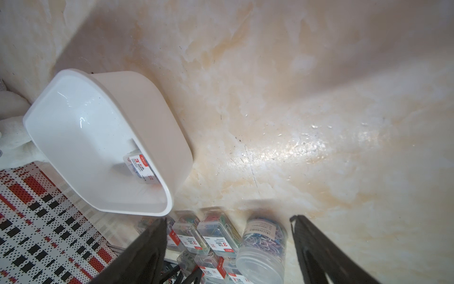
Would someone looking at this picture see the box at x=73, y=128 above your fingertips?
yes
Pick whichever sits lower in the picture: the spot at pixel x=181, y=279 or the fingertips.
the spot at pixel x=181, y=279
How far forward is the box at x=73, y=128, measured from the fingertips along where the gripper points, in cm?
approx. 18.1 cm
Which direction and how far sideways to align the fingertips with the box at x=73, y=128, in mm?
261 mm to the left
